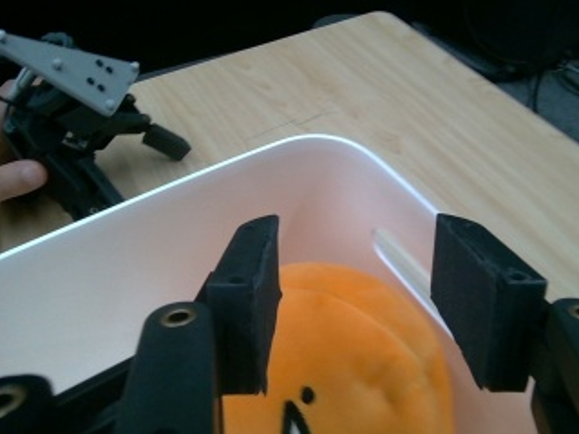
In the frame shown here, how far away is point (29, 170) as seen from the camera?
0.930 feet

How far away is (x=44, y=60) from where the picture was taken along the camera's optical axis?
0.250 meters

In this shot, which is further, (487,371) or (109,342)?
(109,342)

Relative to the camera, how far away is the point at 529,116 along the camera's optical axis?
0.431m

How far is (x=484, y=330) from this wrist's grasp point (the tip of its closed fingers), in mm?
44

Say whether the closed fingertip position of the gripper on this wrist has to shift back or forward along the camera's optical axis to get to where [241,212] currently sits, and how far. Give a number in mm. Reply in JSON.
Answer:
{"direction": "forward", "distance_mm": 102}

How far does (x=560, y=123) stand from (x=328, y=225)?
1536mm

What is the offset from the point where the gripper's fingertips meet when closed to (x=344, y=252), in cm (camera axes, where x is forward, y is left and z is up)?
(13.3, -1.6, -1.6)

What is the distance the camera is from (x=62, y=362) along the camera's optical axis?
219 mm

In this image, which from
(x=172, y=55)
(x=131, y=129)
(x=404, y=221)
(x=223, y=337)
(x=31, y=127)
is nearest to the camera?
(x=223, y=337)

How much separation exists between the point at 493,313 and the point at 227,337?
0.051 metres

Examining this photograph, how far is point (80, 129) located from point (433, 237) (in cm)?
25.7

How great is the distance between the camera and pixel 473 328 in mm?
80

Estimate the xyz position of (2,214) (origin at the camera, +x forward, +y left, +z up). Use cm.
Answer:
(36.5, 25.0, 0.2)

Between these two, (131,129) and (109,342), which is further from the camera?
(131,129)

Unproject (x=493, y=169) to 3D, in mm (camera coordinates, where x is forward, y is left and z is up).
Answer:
(384, -208, 49)

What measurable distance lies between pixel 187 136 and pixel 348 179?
26.2 centimetres

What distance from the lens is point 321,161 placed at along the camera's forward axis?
0.687 ft

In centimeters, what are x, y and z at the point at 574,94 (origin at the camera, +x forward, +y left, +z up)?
(146.9, -113.9, 48.9)

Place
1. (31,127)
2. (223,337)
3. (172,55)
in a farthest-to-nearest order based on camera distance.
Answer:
(172,55), (31,127), (223,337)

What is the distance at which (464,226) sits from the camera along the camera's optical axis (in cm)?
9.2

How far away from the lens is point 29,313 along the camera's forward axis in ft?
0.621

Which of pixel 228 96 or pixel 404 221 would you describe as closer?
pixel 404 221

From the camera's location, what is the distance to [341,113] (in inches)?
17.20

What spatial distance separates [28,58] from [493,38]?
162.4 centimetres

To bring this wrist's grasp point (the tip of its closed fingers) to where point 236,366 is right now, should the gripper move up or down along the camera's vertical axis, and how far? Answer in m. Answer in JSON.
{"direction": "down", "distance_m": 0.022}

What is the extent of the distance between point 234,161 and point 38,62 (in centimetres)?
15.2
